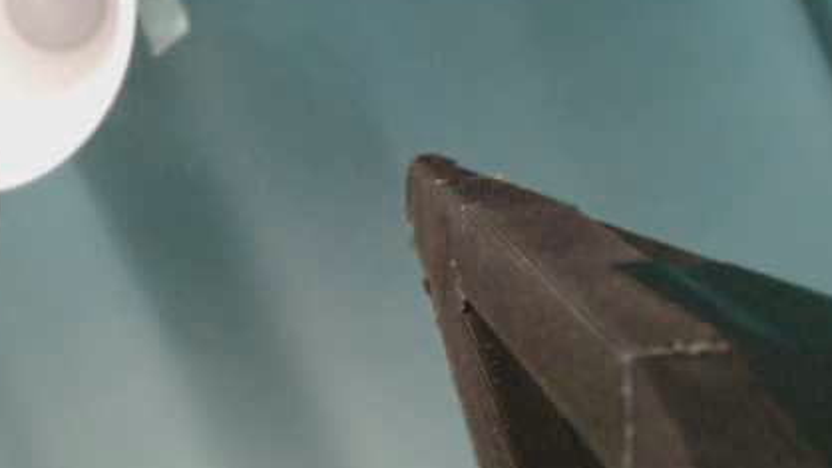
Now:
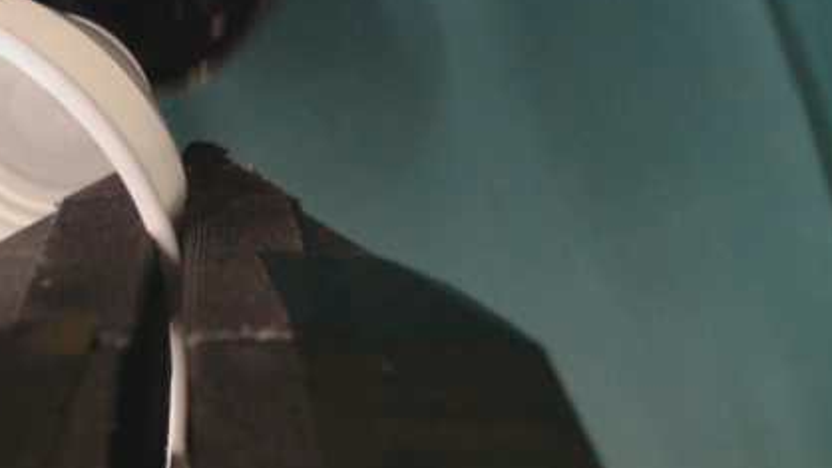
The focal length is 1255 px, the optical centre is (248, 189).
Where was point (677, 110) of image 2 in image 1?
out of view
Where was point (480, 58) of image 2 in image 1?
out of view
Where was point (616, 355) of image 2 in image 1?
[545, 81]
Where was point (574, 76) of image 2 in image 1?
out of view
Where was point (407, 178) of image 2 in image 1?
out of view
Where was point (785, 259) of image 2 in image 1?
out of view
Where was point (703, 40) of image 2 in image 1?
out of view
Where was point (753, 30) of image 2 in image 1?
out of view
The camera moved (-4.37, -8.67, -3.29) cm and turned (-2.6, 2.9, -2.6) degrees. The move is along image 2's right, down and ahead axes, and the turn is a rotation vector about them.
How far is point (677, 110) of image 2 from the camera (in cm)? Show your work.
Match in image 1: out of view, so can't triangulate
Depth ≈ 34.1 cm
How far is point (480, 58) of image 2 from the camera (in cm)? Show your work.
Match in image 1: out of view, so can't triangulate
Depth ≈ 34.4 cm
